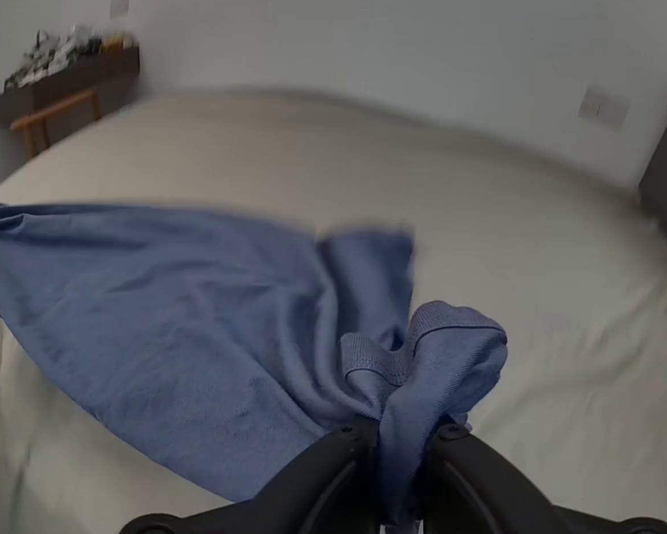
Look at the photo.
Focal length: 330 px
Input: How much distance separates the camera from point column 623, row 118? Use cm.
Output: 70.4 cm
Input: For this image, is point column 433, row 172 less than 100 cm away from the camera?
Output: Yes
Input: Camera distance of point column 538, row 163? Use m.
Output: 0.828 m
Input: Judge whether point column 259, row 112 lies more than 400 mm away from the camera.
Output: Yes
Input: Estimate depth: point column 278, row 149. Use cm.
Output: 71.6 cm
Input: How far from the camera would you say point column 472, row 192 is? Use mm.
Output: 618 mm
